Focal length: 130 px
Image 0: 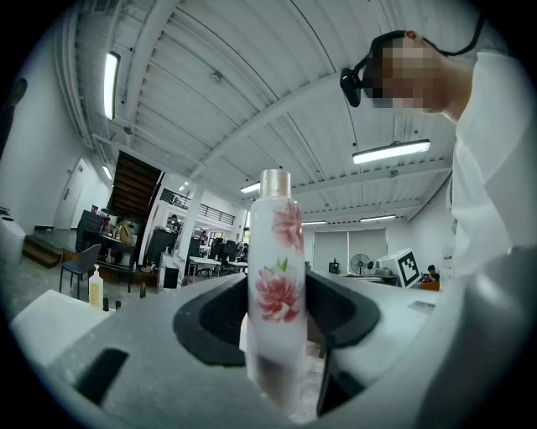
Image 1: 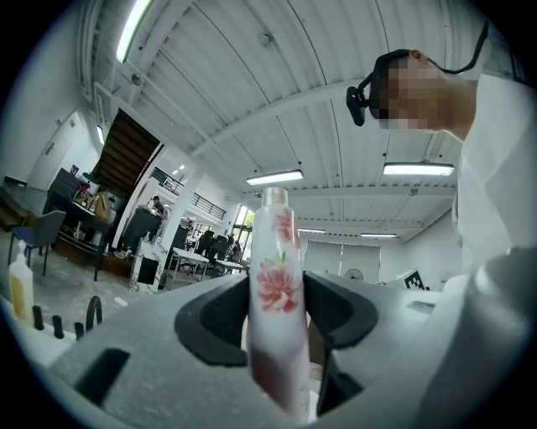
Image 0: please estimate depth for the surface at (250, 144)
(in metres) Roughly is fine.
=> Maybe 2.0 m.
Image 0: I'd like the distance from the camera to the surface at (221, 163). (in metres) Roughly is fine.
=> The surface at (221, 163) sits about 2.6 m away.
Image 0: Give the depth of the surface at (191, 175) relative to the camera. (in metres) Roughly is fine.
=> Its depth is about 2.8 m.
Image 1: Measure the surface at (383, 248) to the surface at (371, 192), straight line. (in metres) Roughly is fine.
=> Around 4.2 m.
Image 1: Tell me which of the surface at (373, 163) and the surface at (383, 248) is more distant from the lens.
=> The more distant is the surface at (383, 248).
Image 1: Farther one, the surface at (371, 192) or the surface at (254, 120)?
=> The surface at (371, 192) is further away.
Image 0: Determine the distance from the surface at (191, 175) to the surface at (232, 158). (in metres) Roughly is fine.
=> About 1.3 m.
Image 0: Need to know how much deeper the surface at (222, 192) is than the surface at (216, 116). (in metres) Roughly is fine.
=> 2.3 m.
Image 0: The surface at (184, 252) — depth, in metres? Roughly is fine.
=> About 2.7 m.
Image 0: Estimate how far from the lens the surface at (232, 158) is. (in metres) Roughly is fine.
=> It's about 2.4 m away.
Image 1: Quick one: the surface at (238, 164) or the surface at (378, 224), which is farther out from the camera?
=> The surface at (378, 224) is more distant.
